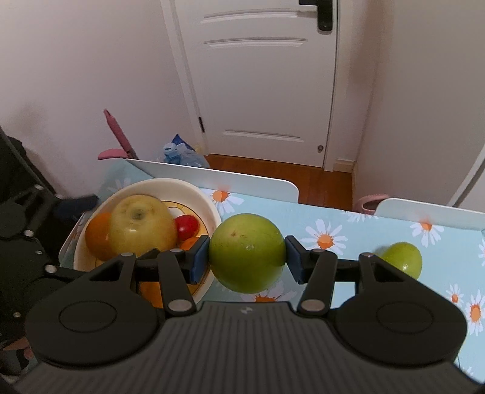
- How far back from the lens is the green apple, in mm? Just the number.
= 110
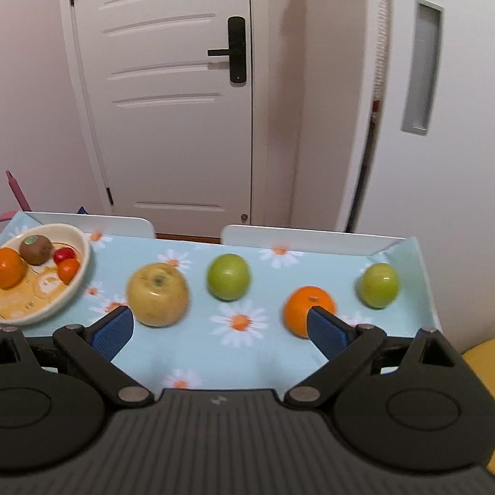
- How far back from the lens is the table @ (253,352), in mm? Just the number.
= 294
